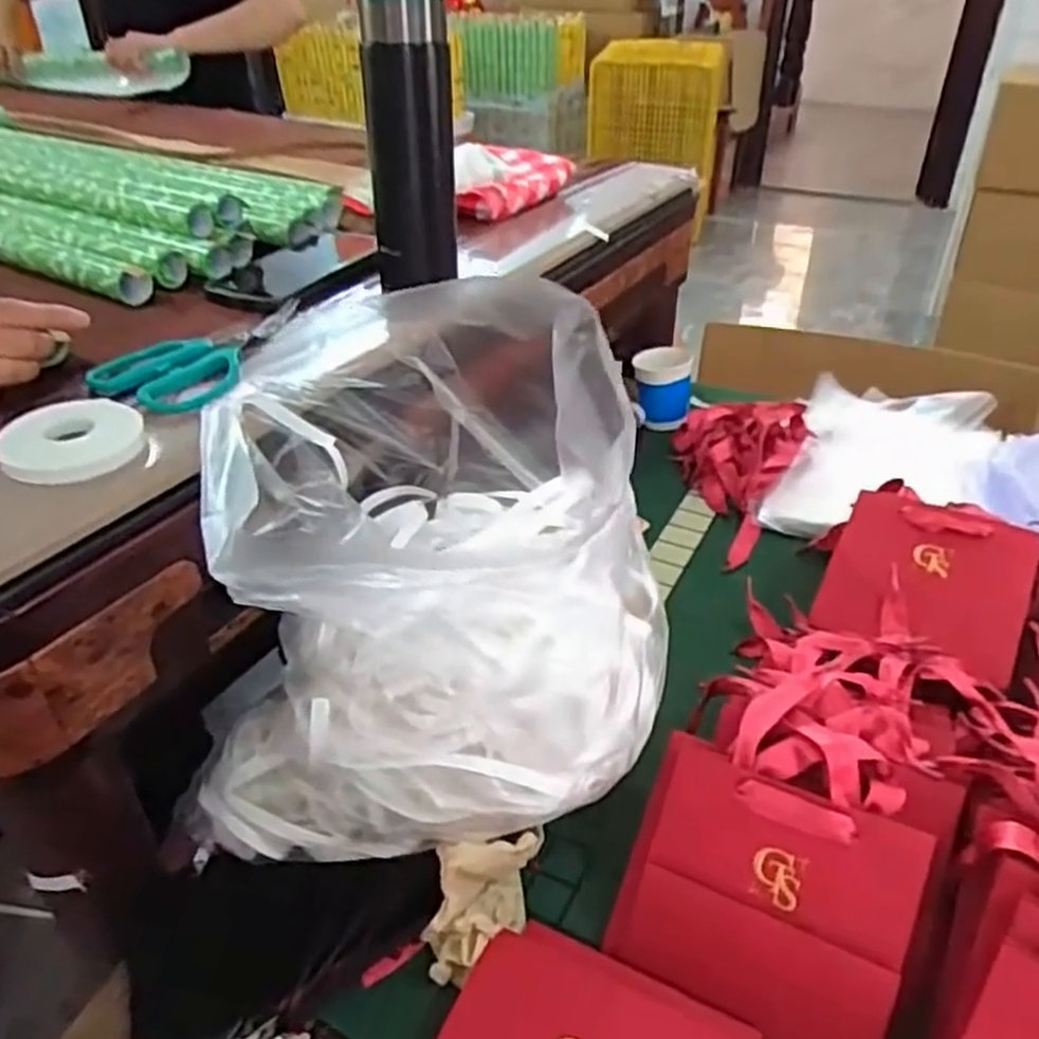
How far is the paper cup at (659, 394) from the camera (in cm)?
97.3
